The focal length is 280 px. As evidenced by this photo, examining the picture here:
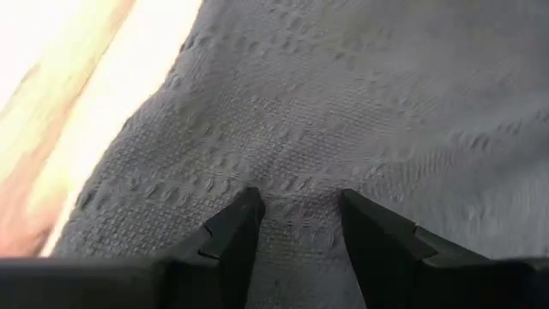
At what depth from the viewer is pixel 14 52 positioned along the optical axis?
119 mm

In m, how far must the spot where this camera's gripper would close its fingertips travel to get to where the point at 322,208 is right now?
0.010

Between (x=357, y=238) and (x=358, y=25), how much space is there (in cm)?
10.6

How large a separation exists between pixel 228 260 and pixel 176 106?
7.7cm

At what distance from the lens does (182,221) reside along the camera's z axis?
0.355ft

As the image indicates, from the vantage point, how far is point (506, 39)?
14.6 centimetres

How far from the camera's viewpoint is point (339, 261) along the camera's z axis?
11.0cm

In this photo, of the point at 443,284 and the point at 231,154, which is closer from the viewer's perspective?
the point at 443,284

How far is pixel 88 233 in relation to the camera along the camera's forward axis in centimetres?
10.3

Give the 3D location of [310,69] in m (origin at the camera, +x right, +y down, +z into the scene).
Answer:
(0.016, -0.041, 0.130)

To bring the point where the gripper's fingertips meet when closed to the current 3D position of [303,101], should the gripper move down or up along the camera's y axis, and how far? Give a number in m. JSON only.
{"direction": "up", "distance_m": 0.044}

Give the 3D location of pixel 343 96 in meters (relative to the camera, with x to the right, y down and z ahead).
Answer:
(0.031, -0.028, 0.127)

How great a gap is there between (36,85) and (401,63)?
16.8 centimetres

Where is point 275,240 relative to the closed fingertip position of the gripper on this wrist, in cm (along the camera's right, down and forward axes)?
(-1.0, 1.4, 0.0)

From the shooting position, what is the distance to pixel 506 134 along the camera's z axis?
0.419ft

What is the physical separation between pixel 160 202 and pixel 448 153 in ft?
0.411

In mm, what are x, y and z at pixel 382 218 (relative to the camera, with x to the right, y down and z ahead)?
(30, 17, 79)

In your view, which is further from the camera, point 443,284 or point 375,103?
point 375,103

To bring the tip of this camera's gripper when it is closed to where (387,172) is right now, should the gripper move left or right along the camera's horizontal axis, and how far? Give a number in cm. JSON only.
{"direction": "right", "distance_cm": 3.8}

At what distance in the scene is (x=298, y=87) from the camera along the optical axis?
12.7 cm

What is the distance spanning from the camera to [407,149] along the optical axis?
0.123 metres

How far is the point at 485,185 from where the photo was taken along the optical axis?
12.4cm

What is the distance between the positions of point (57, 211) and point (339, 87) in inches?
5.05

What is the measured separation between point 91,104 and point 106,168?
0.033 m

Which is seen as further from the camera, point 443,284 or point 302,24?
point 302,24
